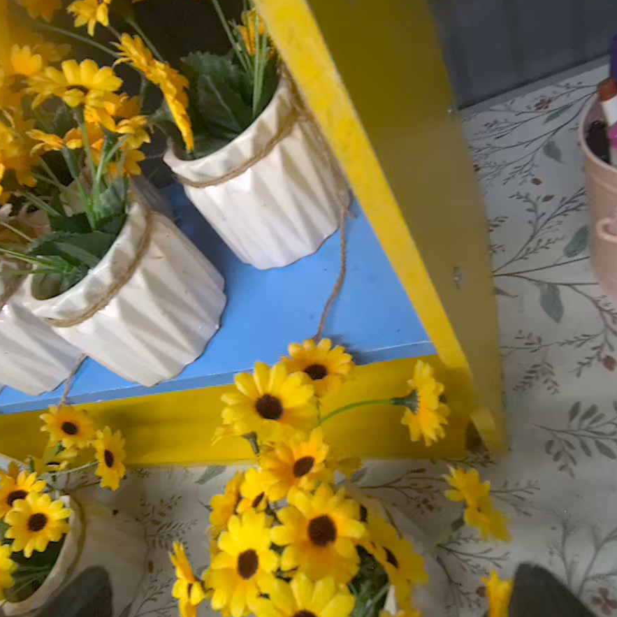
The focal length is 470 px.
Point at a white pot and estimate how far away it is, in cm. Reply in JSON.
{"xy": [266, 189], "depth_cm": 25.7}
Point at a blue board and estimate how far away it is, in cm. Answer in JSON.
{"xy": [276, 300], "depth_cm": 29.1}
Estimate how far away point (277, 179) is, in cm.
25.6
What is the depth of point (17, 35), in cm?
24.7
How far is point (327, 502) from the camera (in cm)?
19.8
